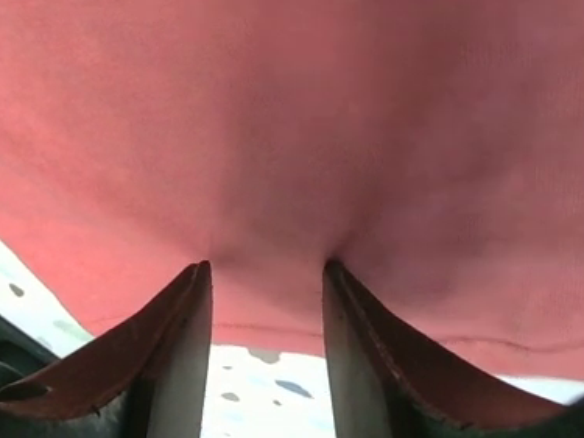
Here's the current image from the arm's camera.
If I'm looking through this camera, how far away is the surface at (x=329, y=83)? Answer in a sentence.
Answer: Its depth is about 4.1 inches.
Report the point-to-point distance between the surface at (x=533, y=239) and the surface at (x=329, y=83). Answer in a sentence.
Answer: That's roughly 2.1 inches.
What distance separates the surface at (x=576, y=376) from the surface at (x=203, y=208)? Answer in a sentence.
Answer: They're about 4.1 inches apart.
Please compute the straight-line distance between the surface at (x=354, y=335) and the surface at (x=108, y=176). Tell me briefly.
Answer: Estimated: 3.0 inches.
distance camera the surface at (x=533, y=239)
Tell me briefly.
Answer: Roughly 4.8 inches.
